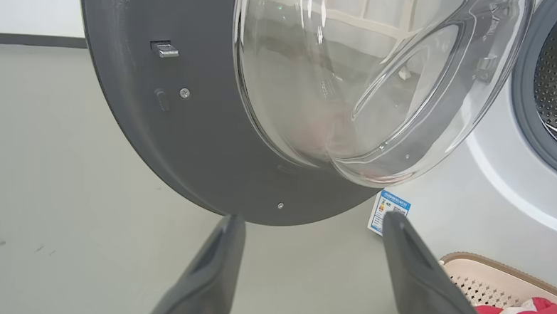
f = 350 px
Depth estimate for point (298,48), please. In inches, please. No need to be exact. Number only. 11
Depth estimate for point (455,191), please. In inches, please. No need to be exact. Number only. 24
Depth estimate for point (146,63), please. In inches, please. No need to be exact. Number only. 10
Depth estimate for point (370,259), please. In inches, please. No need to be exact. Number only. 27
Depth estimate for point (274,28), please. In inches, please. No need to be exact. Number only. 10
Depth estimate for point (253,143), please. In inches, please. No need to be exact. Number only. 13
